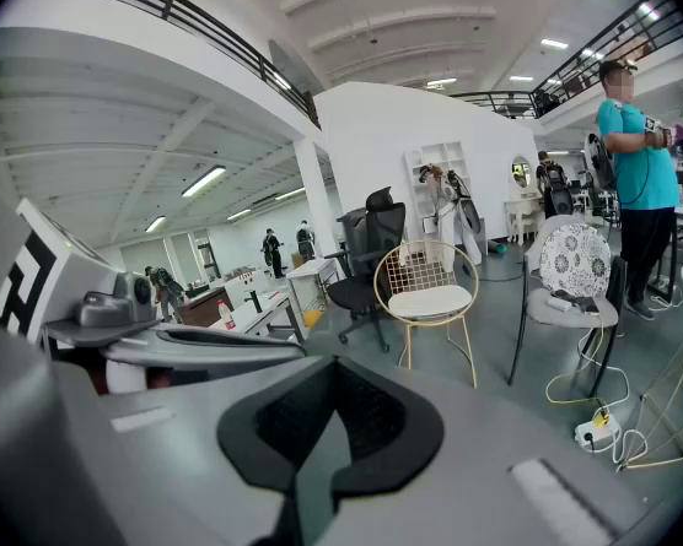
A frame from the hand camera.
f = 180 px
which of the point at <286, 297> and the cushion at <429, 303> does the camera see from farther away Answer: point at <286, 297>
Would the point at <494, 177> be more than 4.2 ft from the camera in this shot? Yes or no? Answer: Yes
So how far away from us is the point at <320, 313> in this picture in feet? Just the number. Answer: 7.2
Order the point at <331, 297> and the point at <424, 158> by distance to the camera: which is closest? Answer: point at <331, 297>
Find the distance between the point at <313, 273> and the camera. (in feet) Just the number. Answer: 7.2
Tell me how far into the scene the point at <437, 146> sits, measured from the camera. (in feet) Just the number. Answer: 8.1
